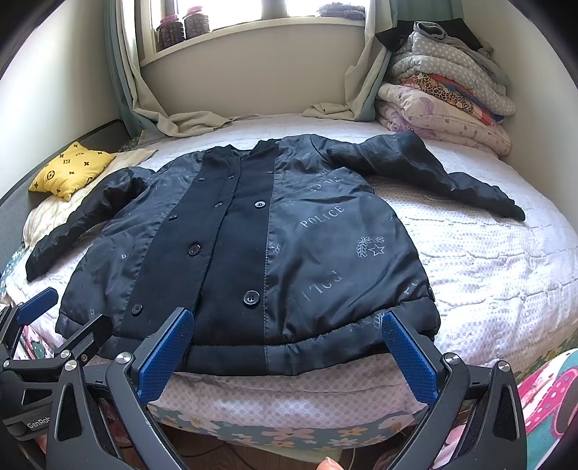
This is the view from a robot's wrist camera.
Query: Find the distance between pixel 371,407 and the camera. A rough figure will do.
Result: Approximately 132 millimeters
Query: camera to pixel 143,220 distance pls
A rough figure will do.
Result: Approximately 319 millimeters
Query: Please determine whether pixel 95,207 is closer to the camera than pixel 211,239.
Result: No
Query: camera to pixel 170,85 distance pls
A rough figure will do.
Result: Approximately 858 millimeters
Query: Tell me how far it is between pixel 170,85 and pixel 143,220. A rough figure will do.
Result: Approximately 1074 millimeters
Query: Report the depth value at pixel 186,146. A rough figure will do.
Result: Approximately 759 millimeters
